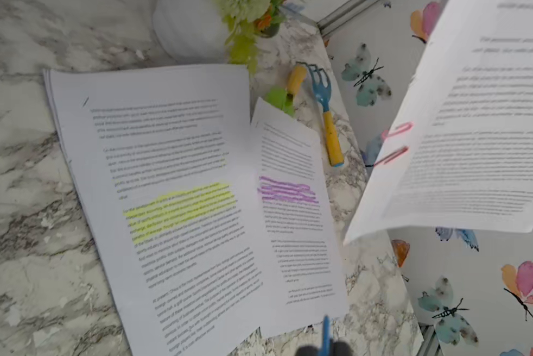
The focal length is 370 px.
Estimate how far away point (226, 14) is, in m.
0.365
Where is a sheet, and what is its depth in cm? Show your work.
Location: (307, 295)
Opposite edges: (295, 120), (304, 326)
Span in pixels = √((304 - 295)² + (326 - 120)²) = 206 px
Real span ≈ 30.7 cm
Distance from the camera = focal length × real span / span in pixels = 370 × 30.7 / 206 = 55.1 cm
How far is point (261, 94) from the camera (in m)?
0.600
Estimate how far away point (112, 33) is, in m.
0.402
